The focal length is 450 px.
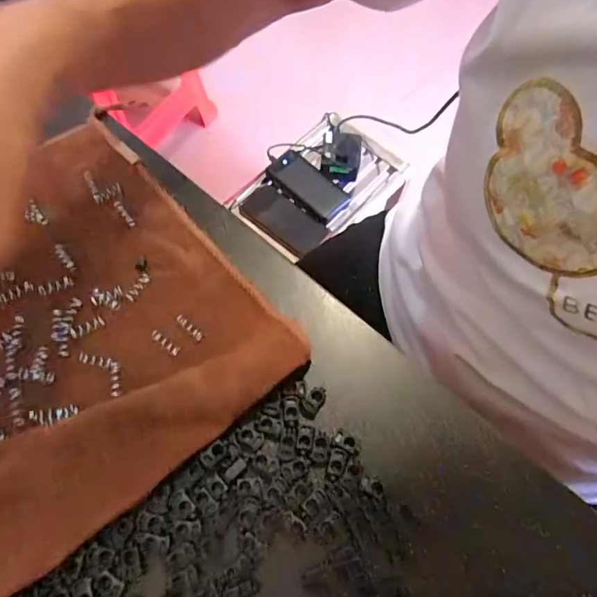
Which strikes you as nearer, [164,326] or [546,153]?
[546,153]

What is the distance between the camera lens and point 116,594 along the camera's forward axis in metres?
0.213

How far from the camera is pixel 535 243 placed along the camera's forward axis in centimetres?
23.7

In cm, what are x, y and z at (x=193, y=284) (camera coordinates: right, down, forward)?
(-6.4, -0.9, 27.7)

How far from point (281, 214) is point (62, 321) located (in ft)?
1.863

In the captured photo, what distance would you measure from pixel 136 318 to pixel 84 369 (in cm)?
3.9

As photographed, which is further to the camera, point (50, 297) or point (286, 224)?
point (286, 224)

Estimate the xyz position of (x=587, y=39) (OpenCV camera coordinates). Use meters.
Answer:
(0.115, -0.103, 0.179)

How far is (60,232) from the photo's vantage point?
28.7 cm

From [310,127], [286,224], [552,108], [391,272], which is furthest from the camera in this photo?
[310,127]

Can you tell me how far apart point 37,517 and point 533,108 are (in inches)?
11.83

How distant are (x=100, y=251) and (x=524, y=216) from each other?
246mm

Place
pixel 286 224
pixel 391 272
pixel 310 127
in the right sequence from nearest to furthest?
pixel 391 272, pixel 286 224, pixel 310 127

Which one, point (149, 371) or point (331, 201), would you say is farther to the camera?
point (331, 201)

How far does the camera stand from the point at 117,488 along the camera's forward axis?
0.222m

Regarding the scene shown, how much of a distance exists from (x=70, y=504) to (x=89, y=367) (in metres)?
0.070

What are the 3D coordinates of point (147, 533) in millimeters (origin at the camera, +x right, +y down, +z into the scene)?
(-74, 114, 223)

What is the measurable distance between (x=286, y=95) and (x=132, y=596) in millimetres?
826

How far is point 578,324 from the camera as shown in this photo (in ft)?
0.782

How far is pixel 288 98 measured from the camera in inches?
33.81

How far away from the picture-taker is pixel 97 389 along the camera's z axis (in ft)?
0.820

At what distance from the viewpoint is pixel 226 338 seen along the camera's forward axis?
0.864ft

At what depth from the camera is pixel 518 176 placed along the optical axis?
8.85 inches
